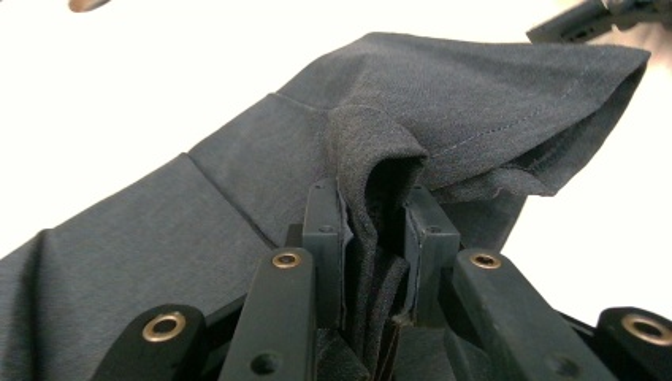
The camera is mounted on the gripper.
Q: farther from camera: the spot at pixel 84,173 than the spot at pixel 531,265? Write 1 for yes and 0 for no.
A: 1
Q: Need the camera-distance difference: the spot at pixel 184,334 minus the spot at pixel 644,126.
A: I'd say -14.9 cm.
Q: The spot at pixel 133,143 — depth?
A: I'd estimate 23.1 cm.
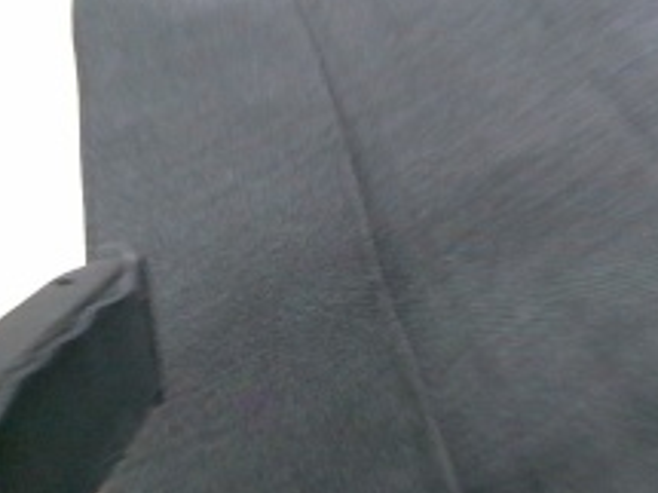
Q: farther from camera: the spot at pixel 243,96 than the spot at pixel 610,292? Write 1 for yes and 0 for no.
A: 1
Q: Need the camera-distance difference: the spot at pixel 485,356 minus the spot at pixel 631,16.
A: I'd say -3.0 cm.
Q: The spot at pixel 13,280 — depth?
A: I'd estimate 18.0 cm.
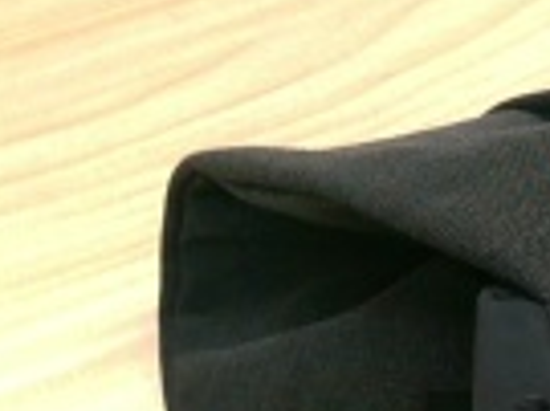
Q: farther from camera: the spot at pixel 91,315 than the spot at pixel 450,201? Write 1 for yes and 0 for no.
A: 1
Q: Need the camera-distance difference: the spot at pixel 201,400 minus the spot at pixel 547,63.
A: I'd say -7.5 cm.
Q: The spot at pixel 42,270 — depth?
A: I'd estimate 23.8 cm.
